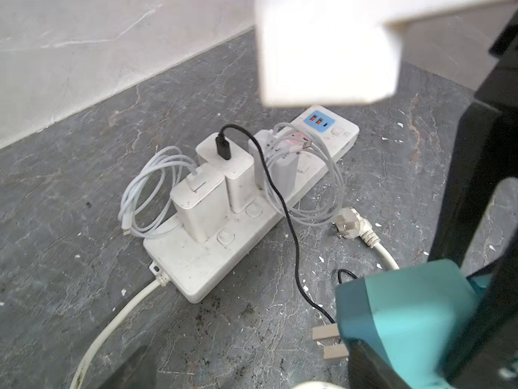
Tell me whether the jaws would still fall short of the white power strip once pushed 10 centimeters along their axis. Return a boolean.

true

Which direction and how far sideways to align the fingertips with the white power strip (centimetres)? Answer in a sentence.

It comes to 5.4 centimeters left.

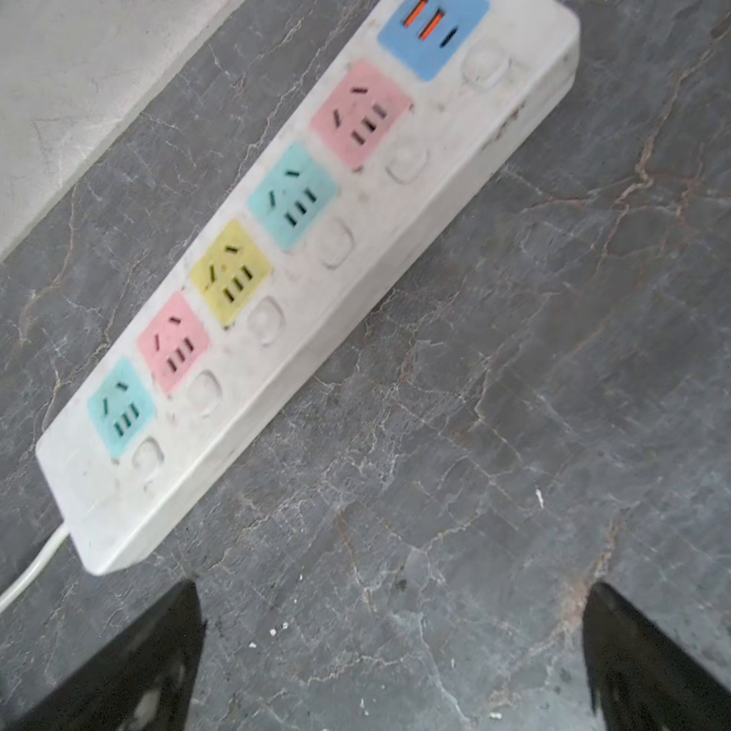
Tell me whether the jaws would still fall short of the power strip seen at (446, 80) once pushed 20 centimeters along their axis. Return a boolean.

false

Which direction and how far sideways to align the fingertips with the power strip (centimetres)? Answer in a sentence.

It comes to 1.6 centimeters right.

